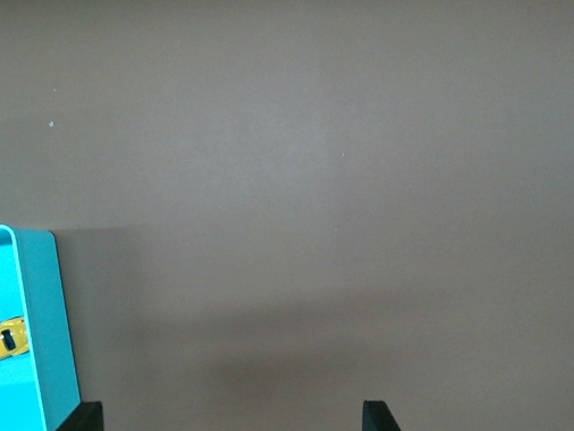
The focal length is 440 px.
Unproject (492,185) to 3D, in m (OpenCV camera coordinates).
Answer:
(0.253, -0.036, 0.558)

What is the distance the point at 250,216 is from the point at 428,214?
0.221 metres

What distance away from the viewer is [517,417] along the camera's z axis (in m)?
0.562

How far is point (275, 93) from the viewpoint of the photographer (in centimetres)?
54.9

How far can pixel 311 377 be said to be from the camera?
0.553m

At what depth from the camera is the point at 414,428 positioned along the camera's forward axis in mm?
558

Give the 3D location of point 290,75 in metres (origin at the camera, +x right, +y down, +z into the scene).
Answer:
(0.004, -0.171, 0.550)

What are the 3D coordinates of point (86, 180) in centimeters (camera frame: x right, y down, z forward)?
(-25.2, -4.4, 54.3)

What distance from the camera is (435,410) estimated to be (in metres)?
0.559

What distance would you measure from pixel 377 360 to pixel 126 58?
49.1 cm

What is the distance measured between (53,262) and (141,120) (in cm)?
20.7

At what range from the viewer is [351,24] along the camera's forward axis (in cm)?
55.1

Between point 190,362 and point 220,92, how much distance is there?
0.342 m

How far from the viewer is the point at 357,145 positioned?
55.3cm

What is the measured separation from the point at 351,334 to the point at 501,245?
218mm

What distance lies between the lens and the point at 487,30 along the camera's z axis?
55.6 centimetres

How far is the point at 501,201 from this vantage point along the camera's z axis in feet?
1.834

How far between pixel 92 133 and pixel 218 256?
0.724 feet
